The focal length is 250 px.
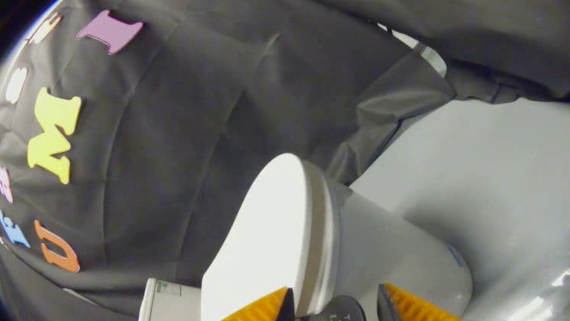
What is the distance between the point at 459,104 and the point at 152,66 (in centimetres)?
111.9

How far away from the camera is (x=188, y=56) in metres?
0.760

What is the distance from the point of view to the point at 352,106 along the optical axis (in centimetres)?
91.6

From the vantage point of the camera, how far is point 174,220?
3.135ft

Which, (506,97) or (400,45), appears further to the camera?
(400,45)

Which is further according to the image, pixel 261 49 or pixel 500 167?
pixel 261 49

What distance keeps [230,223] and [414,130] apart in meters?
0.898

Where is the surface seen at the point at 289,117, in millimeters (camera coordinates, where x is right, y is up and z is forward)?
(14, 189, 923)

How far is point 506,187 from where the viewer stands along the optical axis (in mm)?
389

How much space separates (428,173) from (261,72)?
0.694 meters

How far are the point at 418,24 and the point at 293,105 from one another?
1.823 ft

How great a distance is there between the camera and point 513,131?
428mm

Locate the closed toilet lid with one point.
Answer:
[265, 233]

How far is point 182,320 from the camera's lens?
15.86 inches

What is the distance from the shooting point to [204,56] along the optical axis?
77.5 centimetres

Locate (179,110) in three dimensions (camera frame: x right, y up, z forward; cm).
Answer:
(-39.3, 21.8, 82.4)

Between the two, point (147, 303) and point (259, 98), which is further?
point (259, 98)

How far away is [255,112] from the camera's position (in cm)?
90.1
